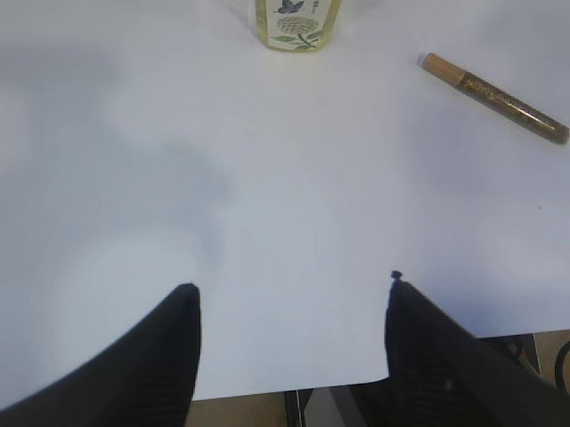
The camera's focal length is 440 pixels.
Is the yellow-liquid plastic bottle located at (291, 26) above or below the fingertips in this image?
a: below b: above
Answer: b
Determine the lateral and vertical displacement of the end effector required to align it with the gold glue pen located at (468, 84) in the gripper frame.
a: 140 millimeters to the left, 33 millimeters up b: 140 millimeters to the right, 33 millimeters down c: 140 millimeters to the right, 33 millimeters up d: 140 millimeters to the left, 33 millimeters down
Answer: c
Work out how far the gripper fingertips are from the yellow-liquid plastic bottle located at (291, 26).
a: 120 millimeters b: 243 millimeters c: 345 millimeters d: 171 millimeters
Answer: b
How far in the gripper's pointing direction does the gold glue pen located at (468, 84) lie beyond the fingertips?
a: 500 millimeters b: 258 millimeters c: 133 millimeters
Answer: b
